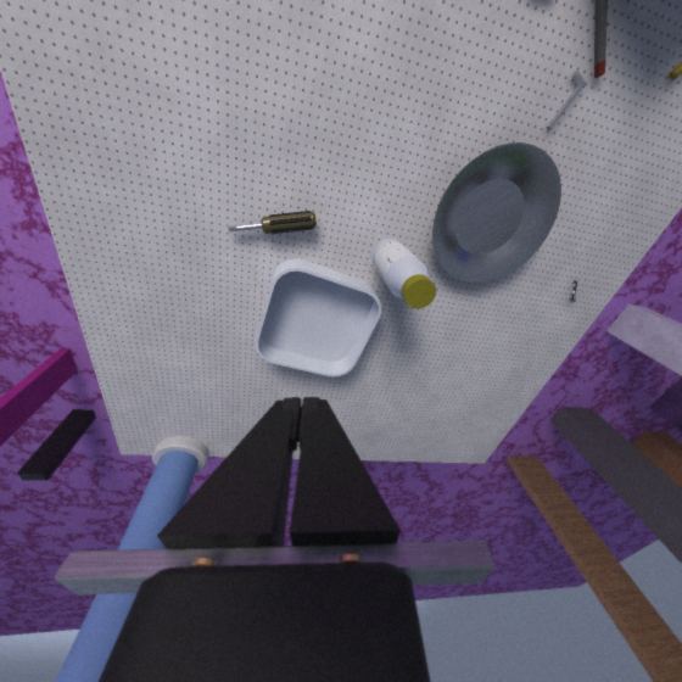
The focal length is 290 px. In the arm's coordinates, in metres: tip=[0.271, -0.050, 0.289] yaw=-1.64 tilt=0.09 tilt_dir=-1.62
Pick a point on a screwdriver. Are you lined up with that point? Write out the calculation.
Screwdriver: at (281, 223)
Spot straight below the gripper: (301, 240)
Gap right in the picture ≈ -0.020 m
Gap up in the picture ≈ 0.023 m
Picture right, in the arm's axes = (cos(yaw), sin(yaw)) = (cos(-1.64), sin(-1.64)) = (-0.069, -0.998)
Picture up, in the arm's axes = (-sin(yaw), cos(yaw)) = (0.998, -0.069)
Move = gap right · picture right + gap up · picture up = -0.020 · (-0.069, -0.998) + 0.023 · (0.998, -0.069) = (0.024, 0.018) m
Goal = tip + move = (0.271, -0.050) + (0.024, 0.018) = (0.295, -0.032) m
Length of the move = √(0.024² + 0.018²) = 0.030 m
Lined up (within 0.02 m)? 0.030 ≥ 0.02, so no
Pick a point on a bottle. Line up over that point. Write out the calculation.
Bottle: at (403, 273)
Spot straight below the gripper: (301, 240)
Gap right in the picture ≈ 0.099 m
Gap up in the picture ≈ -0.008 m
Picture right, in the arm's axes = (cos(yaw), sin(yaw)) = (cos(-1.64), sin(-1.64)) = (-0.069, -0.998)
Picture up, in the arm's axes = (-sin(yaw), cos(yaw)) = (0.998, -0.069)
Move = gap right · picture right + gap up · picture up = 0.099 · (-0.069, -0.998) + (-0.008) · (0.998, -0.069) = (-0.015, -0.098) m
Goal = tip + move = (0.271, -0.050) + (-0.015, -0.098) = (0.256, -0.148) m
Length of the move = √((-0.015)² + (-0.098)²) = 0.099 m
Already lined up (within 0.02 m)? 0.099 ≥ 0.02, so no
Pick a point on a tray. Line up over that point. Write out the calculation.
Tray: at (316, 318)
Spot straight below the gripper: (301, 240)
Gap right in the picture ≈ 0.014 m
Gap up in the picture ≈ -0.106 m
Picture right, in the arm's axes = (cos(yaw), sin(yaw)) = (cos(-1.64), sin(-1.64)) = (-0.069, -0.998)
Picture up, in the arm's axes = (-sin(yaw), cos(yaw)) = (0.998, -0.069)
Move = gap right · picture right + gap up · picture up = 0.014 · (-0.069, -0.998) + (-0.106) · (0.998, -0.069) = (-0.107, -0.007) m
Goal = tip + move = (0.271, -0.050) + (-0.107, -0.007) = (0.164, -0.057) m
Length of the move = √((-0.107)² + (-0.007)²) = 0.107 m
Already lined up (within 0.02 m)? 0.107 ≥ 0.02, so no
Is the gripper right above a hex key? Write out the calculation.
Hex key: at (580, 85)
Spot straight below the gripper: (301, 240)
Gap right in the picture ≈ 0.288 m
Gap up in the picture ≈ 0.149 m
Picture right, in the arm's axes = (cos(yaw), sin(yaw)) = (cos(-1.64), sin(-1.64)) = (-0.069, -0.998)
Picture up, in the arm's axes = (-sin(yaw), cos(yaw)) = (0.998, -0.069)
Move = gap right · picture right + gap up · picture up = 0.288 · (-0.069, -0.998) + 0.149 · (0.998, -0.069) = (0.129, -0.298) m
Goal = tip + move = (0.271, -0.050) + (0.129, -0.298) = (0.400, -0.348) m
Length of the move = √(0.129² + (-0.298)²) = 0.325 m
Lined up (within 0.02 m)? 0.325 ≥ 0.02, so no
